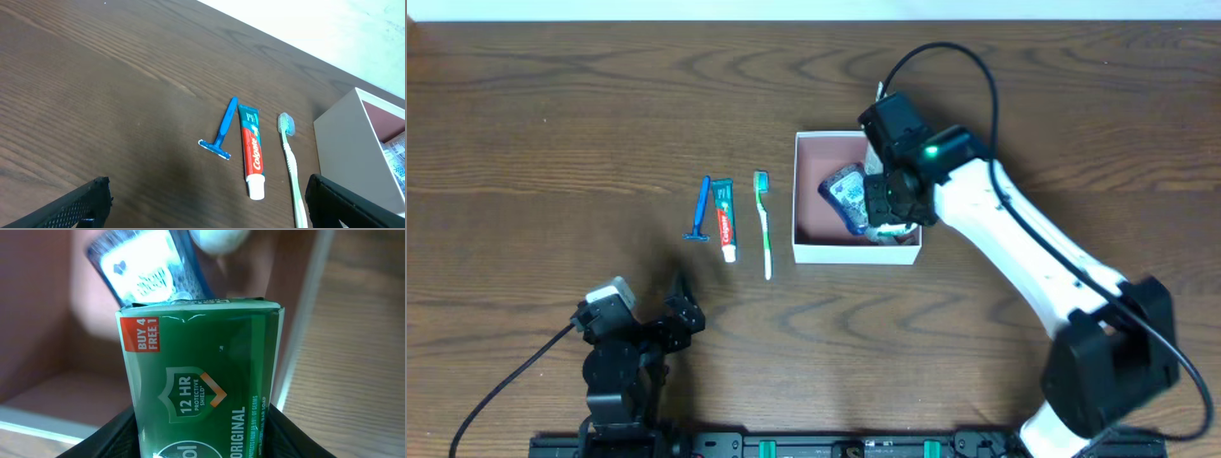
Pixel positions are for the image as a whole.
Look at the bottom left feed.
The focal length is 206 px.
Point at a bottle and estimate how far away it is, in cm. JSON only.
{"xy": [142, 268], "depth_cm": 14.4}
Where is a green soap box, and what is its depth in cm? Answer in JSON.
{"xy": [199, 369], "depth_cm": 6.5}
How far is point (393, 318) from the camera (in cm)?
19.1
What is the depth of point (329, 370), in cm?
20.6
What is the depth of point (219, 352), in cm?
6.3
